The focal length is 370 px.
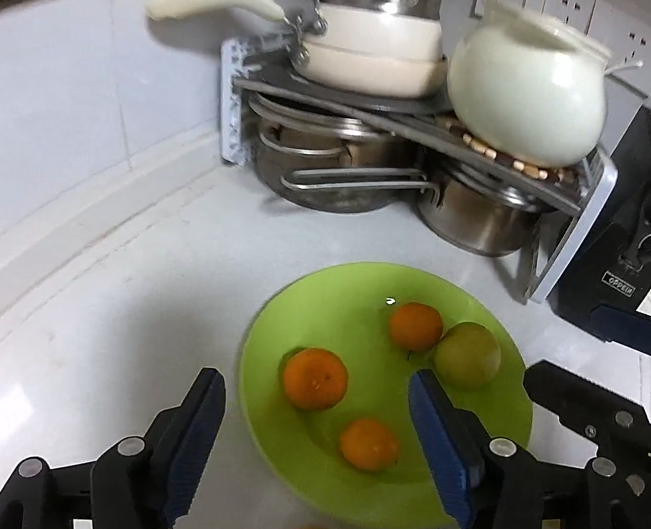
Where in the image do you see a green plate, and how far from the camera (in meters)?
[339, 294], 0.305 meters

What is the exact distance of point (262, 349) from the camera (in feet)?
0.827

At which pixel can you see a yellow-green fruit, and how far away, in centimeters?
[468, 363], 23.7 centimeters

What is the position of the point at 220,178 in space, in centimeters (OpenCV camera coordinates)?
(-12.9, -10.8, 43.6)

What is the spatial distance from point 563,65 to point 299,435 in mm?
325

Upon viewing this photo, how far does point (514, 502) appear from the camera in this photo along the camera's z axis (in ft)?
0.178

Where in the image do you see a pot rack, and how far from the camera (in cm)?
(381, 114), 31.5 cm

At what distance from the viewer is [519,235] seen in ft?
1.220

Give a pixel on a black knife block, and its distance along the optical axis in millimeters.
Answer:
(589, 278), 301 millimeters

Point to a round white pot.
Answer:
(525, 96)

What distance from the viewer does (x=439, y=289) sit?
0.318 metres

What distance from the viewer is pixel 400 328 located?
265 mm

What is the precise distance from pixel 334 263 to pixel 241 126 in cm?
20.9

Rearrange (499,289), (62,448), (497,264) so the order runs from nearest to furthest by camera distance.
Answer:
1. (62,448)
2. (499,289)
3. (497,264)

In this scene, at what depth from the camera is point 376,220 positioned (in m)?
0.411

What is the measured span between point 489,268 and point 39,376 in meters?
0.444

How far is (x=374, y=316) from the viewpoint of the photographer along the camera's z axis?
30.2 cm

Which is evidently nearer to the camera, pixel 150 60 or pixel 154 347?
pixel 154 347

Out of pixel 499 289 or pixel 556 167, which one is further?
pixel 499 289

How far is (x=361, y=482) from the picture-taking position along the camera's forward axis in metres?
0.197

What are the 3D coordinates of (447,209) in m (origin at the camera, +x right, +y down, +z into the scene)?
(0.130, -0.059, 0.376)
